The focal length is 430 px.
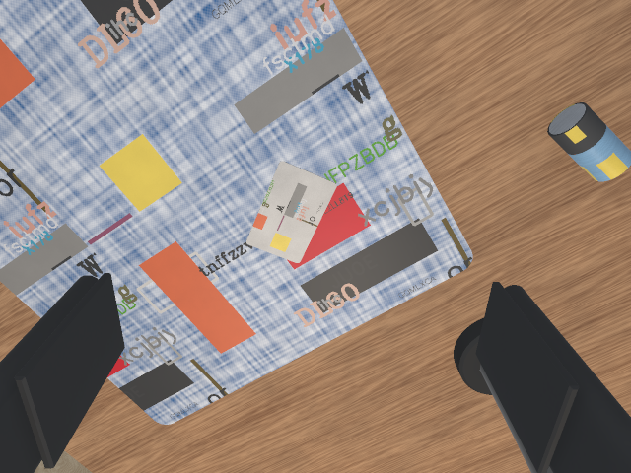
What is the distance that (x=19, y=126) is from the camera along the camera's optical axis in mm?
355

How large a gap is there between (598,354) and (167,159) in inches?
18.89

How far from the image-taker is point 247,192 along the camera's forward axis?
381 mm

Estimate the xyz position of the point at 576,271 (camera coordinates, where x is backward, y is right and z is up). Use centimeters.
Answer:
(-42.2, 25.3, -3.4)

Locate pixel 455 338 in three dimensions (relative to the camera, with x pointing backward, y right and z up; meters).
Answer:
(-0.454, 0.146, -0.107)

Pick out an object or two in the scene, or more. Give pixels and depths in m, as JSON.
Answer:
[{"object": "card", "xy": [291, 212], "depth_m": 0.389}, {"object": "battery", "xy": [590, 142], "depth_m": 0.336}]

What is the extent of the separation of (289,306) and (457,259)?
0.169 m

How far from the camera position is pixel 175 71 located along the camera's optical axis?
0.339 m

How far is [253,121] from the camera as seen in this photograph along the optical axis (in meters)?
0.356

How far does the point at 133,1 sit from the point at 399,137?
8.94 inches

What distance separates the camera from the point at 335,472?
0.537 meters

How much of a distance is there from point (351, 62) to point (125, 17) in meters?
0.172

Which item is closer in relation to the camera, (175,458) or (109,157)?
(109,157)

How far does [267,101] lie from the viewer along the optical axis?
0.349m

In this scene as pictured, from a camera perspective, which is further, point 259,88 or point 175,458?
point 175,458

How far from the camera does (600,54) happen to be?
13.40 inches

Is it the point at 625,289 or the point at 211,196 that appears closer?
the point at 211,196

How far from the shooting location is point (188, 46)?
332 mm
